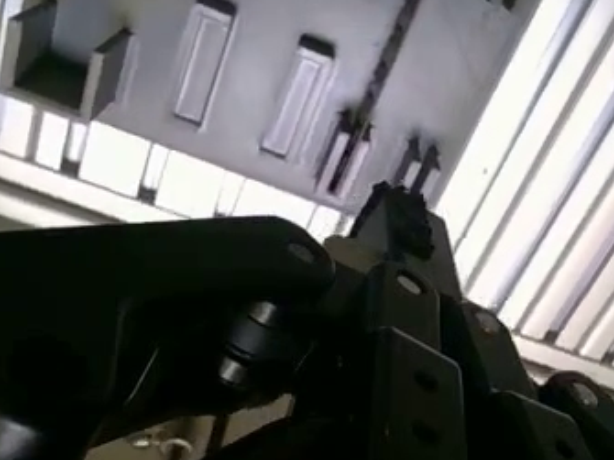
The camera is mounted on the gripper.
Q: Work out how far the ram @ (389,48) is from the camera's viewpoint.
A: Approx. 329 millimeters
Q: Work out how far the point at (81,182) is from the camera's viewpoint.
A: Approx. 383 millimeters
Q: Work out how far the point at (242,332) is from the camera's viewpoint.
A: Approx. 104 millimeters
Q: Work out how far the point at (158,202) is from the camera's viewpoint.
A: Approx. 384 millimeters
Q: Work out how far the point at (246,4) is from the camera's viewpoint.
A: Approx. 326 millimeters
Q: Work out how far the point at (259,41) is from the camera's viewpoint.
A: Approx. 332 millimeters
